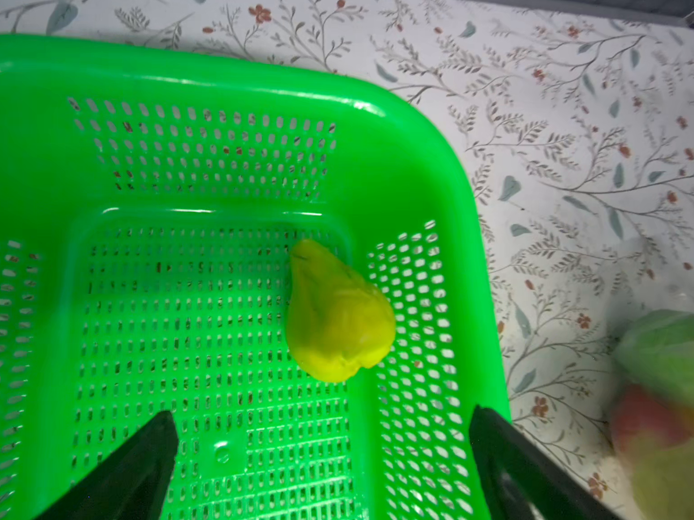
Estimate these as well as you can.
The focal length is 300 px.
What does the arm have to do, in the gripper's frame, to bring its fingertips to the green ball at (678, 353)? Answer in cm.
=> 26.8 centimetres right / 7.6 centimetres down / 10.6 centimetres forward
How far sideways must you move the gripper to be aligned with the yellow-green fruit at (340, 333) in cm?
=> 1.0 centimetres right
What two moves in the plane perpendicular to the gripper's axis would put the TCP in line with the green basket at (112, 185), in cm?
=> 13.0 centimetres left / 3.9 centimetres up
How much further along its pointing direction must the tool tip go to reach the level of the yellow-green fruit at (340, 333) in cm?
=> 6.3 centimetres
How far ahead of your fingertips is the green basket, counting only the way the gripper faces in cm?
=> 12.7 centimetres
